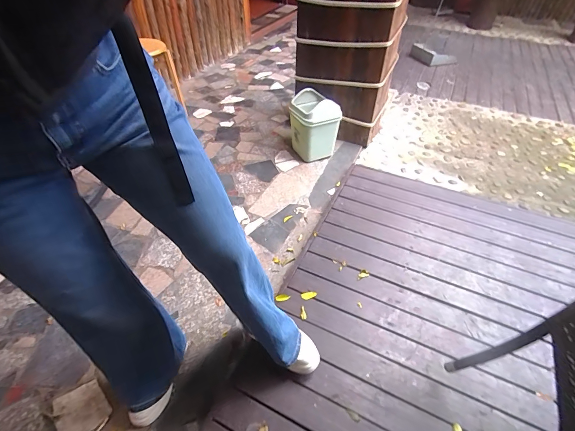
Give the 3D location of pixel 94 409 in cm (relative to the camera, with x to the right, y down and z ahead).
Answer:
(-53.0, 53.3, 90.0)

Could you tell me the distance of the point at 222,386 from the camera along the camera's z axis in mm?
909

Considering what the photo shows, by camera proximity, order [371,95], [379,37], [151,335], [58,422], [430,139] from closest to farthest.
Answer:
[151,335] < [58,422] < [379,37] < [371,95] < [430,139]

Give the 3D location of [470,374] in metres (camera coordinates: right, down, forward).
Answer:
(0.529, 0.460, 0.947)

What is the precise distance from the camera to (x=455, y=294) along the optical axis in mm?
1135

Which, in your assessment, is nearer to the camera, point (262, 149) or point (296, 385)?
point (296, 385)

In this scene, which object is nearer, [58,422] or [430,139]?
[58,422]

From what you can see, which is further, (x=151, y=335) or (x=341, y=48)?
(x=341, y=48)

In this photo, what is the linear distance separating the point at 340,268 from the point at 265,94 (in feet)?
5.598

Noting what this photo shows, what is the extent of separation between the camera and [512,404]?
0.890 metres

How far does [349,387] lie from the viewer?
2.989 feet

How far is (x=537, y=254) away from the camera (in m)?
1.278

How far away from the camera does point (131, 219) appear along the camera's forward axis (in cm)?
149.7

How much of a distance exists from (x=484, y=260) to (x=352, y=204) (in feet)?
1.832

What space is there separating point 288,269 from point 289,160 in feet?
2.500

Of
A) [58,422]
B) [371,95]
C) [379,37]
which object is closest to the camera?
[58,422]

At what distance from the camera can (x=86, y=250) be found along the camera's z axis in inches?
22.46

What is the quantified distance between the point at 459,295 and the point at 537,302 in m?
0.266

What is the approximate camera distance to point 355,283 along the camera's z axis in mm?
1166

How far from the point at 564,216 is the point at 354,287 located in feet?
3.732

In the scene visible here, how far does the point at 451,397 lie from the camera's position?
898 mm

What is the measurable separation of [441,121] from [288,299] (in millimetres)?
1694

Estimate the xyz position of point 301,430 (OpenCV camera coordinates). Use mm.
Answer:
(35, 548, 835)
